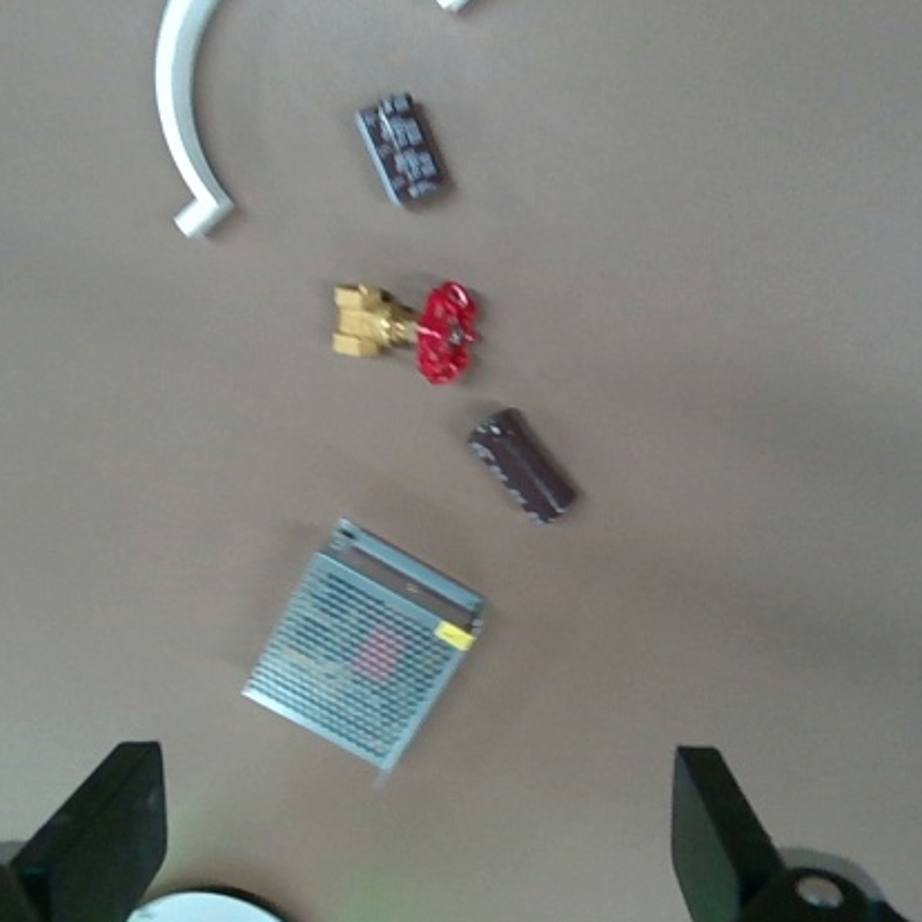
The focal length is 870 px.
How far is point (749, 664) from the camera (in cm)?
50.6
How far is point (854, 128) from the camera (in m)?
0.41
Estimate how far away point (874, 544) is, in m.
0.47
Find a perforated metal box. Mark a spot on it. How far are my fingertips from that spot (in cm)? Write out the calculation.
Where the fingertips would meet: pixel (418, 792), depth: about 16.4 cm
Perforated metal box: pixel (373, 635), depth: about 49.3 cm
Forward = object depth - fingertip depth = 49.3 - 16.4 = 32.9 cm
Right of the fingertips: about -4.7 cm
Down from the fingertips: about 3.5 cm
Straight-line distance = sqrt(forward^2 + right^2 + down^2) = sqrt(32.9^2 + (-4.7)^2 + 3.5^2) = 33.4 cm
